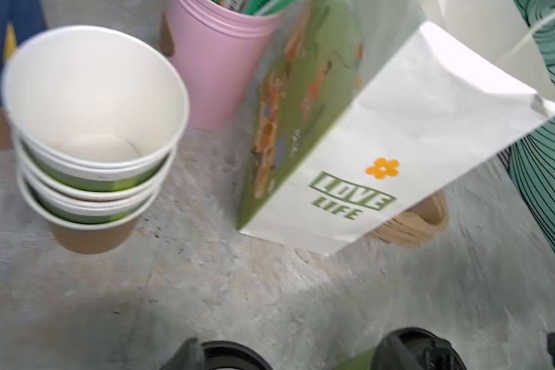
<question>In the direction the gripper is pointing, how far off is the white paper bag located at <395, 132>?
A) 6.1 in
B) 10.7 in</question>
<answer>A</answer>
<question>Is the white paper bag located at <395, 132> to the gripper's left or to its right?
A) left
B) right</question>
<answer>B</answer>
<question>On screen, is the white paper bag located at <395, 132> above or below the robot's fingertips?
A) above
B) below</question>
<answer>A</answer>
